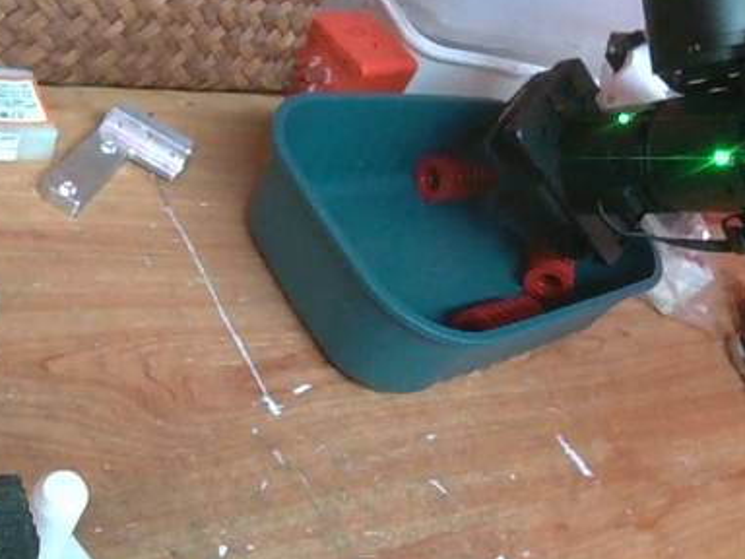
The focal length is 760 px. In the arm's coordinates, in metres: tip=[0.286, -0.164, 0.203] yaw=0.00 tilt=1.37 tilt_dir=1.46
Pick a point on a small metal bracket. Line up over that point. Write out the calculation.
Small metal bracket: pixel (130, 134)
Where the gripper would land: below the image
Gap right in the image ≈ -0.067 m
Gap up in the image ≈ 0.285 m
Image right, in the arm's axes = (cos(yaw), sin(yaw)) = (cos(0.00), sin(0.00)) = (1.000, 0.000)
Image up, in the arm's axes = (-sin(yaw), cos(yaw)) = (0.000, 1.000)
Move = gap right × image right + gap up × image up = -0.067 × (1.000, 0.000) + 0.285 × (0.000, 1.000) = (-0.067, 0.285) m
Target = tip + move = (0.286, -0.164) + (-0.067, 0.285) = (0.219, 0.121) m
Length of the move = √((-0.067)² + 0.285²) = 0.293 m
Already lined up (within 0.02 m)? 0.293 ≥ 0.02, so no
